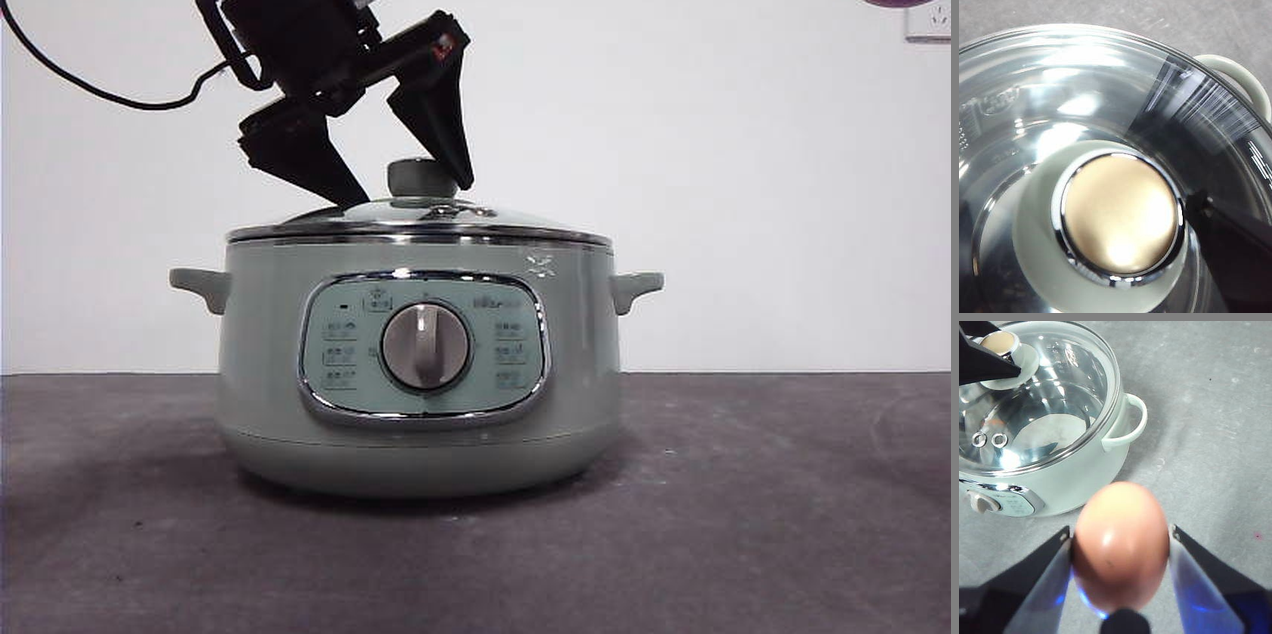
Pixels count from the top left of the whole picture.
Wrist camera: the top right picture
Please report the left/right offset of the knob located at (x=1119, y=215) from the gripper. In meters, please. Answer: 0.015 m right or so.
